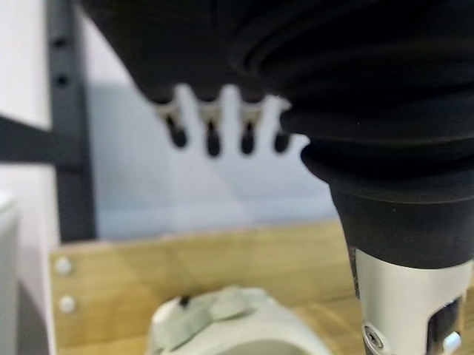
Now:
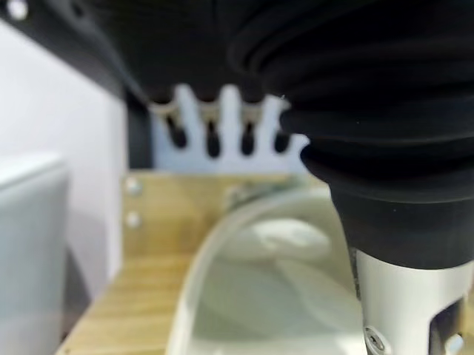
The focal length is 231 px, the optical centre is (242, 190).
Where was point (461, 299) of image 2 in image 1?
on the gripper
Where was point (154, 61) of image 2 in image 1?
on the gripper
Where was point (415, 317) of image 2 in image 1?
moved
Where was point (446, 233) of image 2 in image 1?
on the gripper
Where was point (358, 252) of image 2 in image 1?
on the gripper
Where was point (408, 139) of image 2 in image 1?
on the gripper
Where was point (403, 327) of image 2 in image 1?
moved
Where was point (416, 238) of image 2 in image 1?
on the gripper
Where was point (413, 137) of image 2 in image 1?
on the gripper
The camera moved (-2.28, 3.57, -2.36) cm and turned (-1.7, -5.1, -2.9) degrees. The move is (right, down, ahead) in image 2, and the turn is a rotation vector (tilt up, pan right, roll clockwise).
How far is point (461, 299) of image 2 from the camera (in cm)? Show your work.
Same point in image 1: it moves with the camera, so can't triangulate
Estimated depth ≈ 8.4 cm
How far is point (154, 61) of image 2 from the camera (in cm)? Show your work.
Same point in image 1: it moves with the camera, so can't triangulate
Estimated depth ≈ 8.6 cm
